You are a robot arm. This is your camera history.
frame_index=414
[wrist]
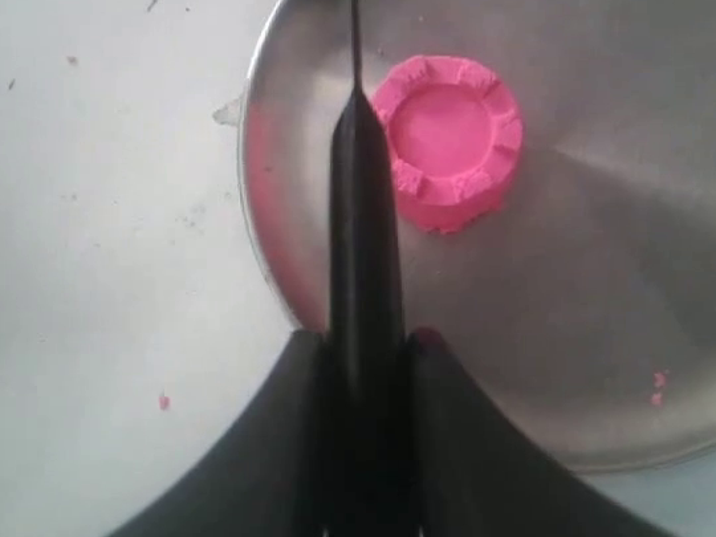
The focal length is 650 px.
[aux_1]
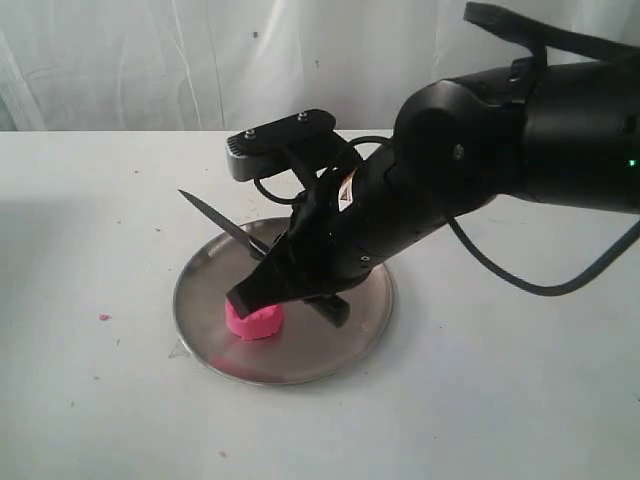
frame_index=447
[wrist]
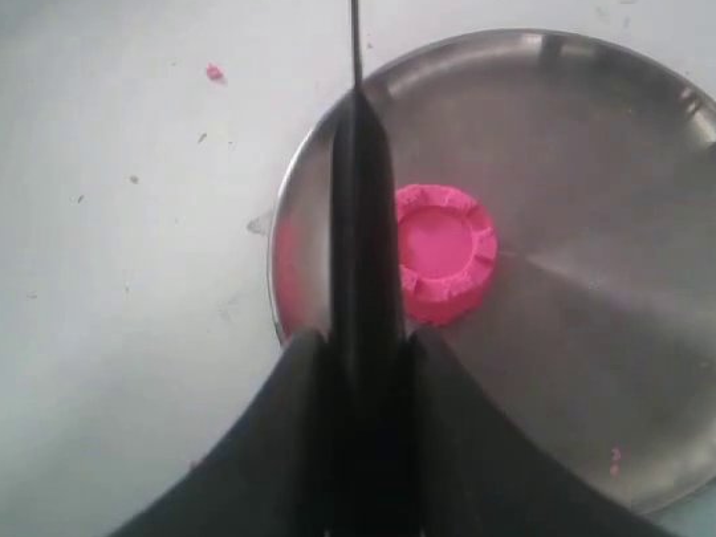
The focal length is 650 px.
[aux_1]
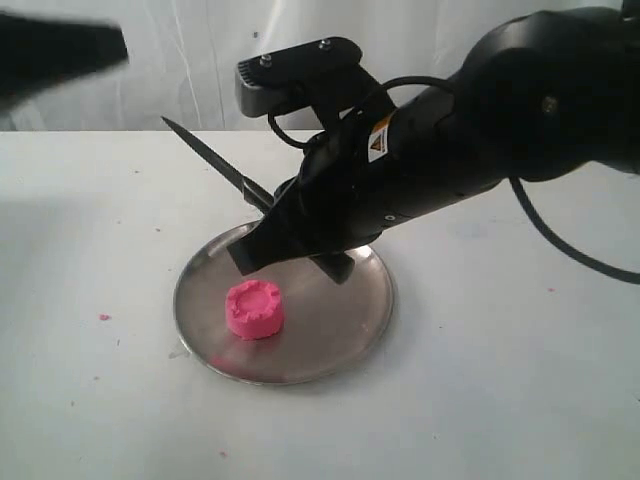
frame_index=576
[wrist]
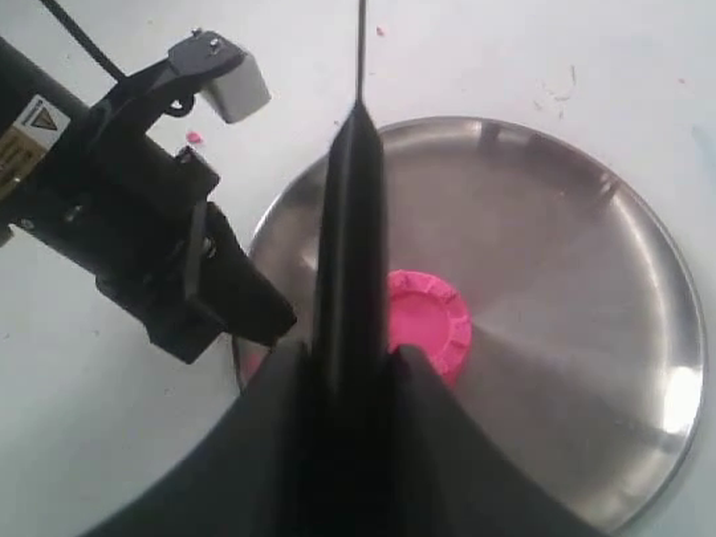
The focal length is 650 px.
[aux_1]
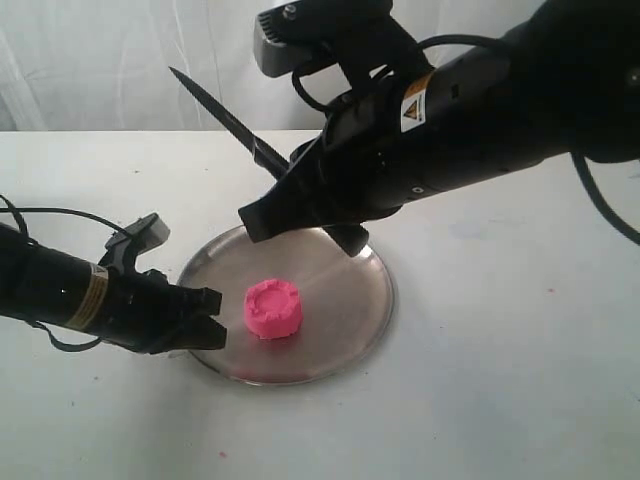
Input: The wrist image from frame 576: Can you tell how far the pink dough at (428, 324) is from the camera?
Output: The camera is 36.2 cm from the pink dough at (428, 324).
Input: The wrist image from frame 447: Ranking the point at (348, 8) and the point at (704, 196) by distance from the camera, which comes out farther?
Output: The point at (348, 8) sits farther back.
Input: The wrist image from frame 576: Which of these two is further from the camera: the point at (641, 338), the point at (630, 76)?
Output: The point at (630, 76) is farther.
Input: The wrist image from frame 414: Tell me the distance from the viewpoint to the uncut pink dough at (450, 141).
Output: 26.7 cm, roughly.
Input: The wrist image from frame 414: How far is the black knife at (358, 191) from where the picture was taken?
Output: Roughly 12.9 cm from the viewpoint.
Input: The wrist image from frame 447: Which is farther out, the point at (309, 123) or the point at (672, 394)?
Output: It would be the point at (309, 123).
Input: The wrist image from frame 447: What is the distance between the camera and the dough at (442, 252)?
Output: Around 33.6 cm.
